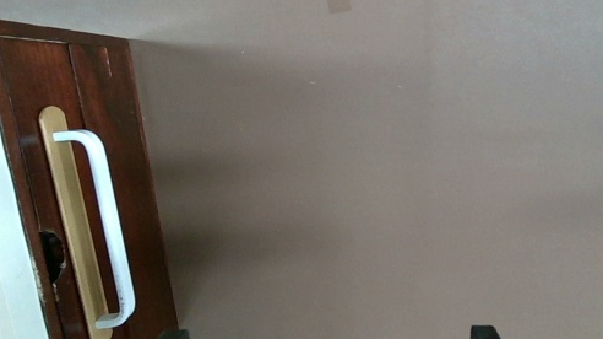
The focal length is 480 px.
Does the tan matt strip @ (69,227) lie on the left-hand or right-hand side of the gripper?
Confirmed: left.
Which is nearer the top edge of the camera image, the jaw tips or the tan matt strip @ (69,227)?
The tan matt strip @ (69,227) is nearer the top of the camera image than the jaw tips.
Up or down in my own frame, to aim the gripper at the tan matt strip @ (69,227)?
You'd move down.
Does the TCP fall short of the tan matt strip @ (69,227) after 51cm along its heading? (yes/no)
No.
